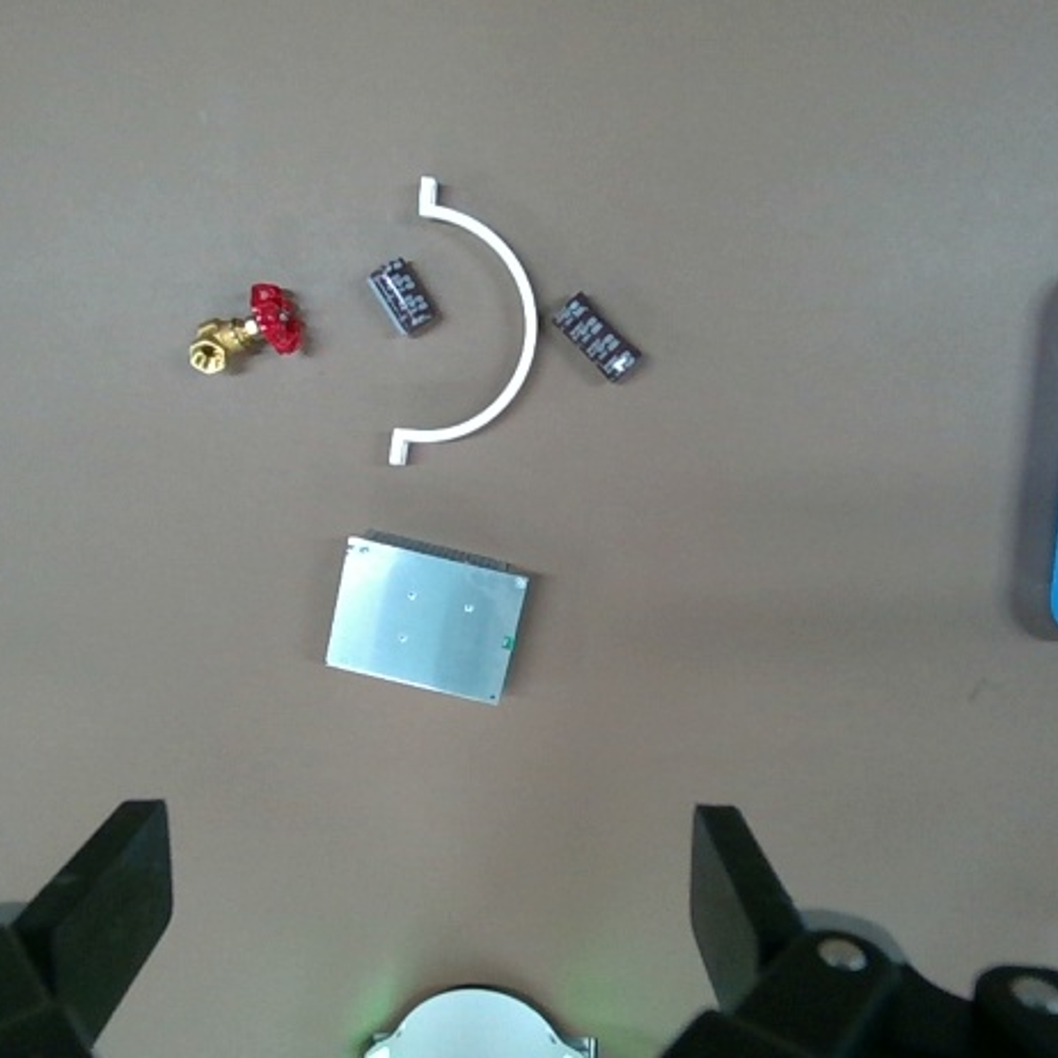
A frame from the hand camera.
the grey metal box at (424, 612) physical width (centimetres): 13.1
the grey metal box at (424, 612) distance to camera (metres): 0.635
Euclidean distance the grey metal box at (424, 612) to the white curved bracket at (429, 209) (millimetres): 280
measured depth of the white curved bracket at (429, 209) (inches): 23.8
